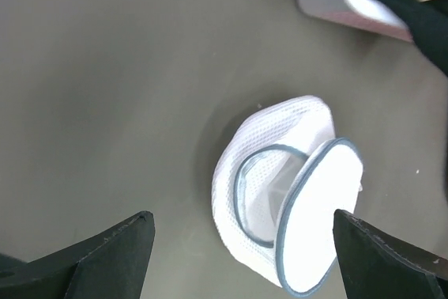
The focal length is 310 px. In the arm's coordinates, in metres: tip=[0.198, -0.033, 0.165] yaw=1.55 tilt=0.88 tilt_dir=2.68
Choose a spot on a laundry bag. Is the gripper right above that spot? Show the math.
Laundry bag: at (284, 174)
Going straight down, the gripper lands at: (167, 185)
Offset right in the image ≈ 0.091 m
Offset up in the image ≈ 0.011 m
Image right, in the arm's axes = (cos(yaw), sin(yaw)) = (cos(1.55), sin(1.55)) = (0.021, 1.000)
Image up, in the arm's axes = (-sin(yaw), cos(yaw)) = (-1.000, 0.021)
Move = offset right · image right + offset up · image up = 0.091 · (0.021, 1.000) + 0.011 · (-1.000, 0.021) = (-0.009, 0.091) m
Goal = tip + move = (0.198, -0.033) + (-0.009, 0.091) = (0.189, 0.058) m
Length of the move = √((-0.009)² + 0.091²) = 0.091 m
Lined up (within 0.02 m)? 0.091 ≥ 0.02, so no
